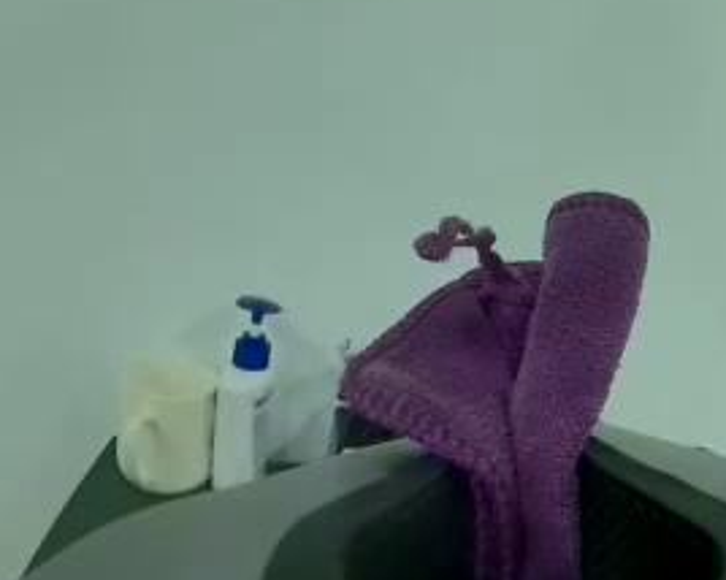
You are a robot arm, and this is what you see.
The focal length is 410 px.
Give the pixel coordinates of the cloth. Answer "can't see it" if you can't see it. column 537, row 397
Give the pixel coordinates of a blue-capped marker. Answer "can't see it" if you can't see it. can't see it
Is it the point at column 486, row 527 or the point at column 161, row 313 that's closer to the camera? The point at column 486, row 527 is nearer.
